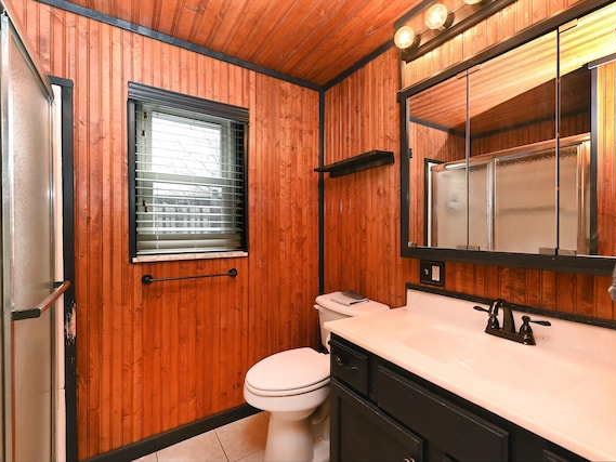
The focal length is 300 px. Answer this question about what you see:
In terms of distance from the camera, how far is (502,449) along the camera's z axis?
0.73 meters

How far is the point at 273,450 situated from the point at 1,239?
146 centimetres

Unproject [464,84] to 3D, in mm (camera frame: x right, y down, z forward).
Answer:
(709, -662, 1360)

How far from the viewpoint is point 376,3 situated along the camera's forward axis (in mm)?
1482

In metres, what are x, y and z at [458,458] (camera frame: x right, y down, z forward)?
(0.41, 0.63, 0.83)

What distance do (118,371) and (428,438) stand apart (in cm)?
153

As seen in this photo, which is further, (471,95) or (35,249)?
(471,95)

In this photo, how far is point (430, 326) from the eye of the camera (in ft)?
4.42

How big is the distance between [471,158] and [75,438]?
7.62 ft

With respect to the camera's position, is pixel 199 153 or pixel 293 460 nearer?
pixel 293 460

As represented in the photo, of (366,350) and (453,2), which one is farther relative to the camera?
(453,2)

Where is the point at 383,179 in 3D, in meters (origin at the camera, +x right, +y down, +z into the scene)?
(0.45, -0.31, 1.79)

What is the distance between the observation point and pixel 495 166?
1.26m

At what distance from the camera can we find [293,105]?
2.16m

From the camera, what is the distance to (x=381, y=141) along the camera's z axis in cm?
180

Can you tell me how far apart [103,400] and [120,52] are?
185 centimetres

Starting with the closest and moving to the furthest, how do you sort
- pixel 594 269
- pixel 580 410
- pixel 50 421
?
1. pixel 580 410
2. pixel 594 269
3. pixel 50 421

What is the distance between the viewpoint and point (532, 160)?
1.14 m

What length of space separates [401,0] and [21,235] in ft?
6.07

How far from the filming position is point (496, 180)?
1253 millimetres

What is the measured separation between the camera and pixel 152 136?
5.50 ft

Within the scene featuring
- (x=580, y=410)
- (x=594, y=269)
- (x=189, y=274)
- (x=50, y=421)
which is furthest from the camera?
(x=189, y=274)

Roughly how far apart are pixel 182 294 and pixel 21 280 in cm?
92
